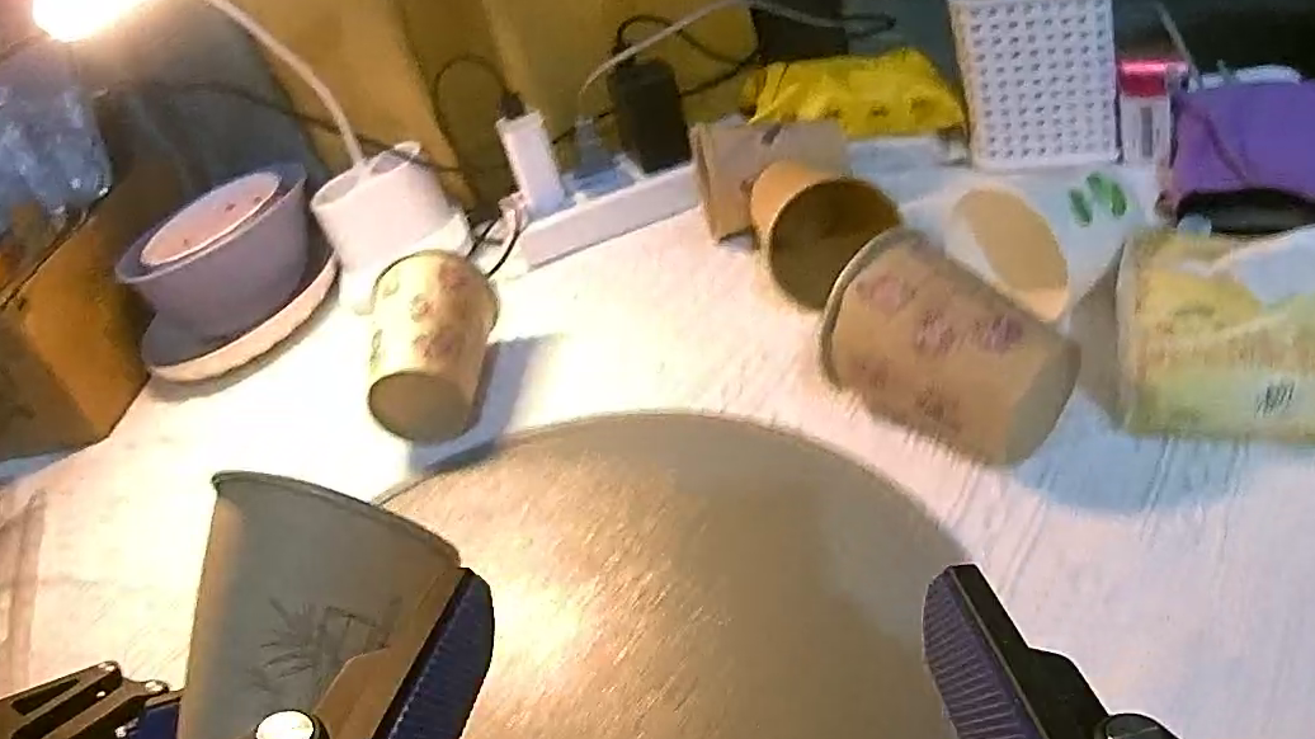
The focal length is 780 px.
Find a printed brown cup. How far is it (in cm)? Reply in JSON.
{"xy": [955, 361], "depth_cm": 26.4}
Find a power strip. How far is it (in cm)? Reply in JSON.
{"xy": [616, 201], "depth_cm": 49.8}
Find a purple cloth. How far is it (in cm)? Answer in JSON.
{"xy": [1243, 137], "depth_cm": 36.2}
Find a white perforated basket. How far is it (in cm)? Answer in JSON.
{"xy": [1038, 69], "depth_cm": 41.1}
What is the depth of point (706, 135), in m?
0.428
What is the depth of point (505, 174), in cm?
54.7
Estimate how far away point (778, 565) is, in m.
0.272
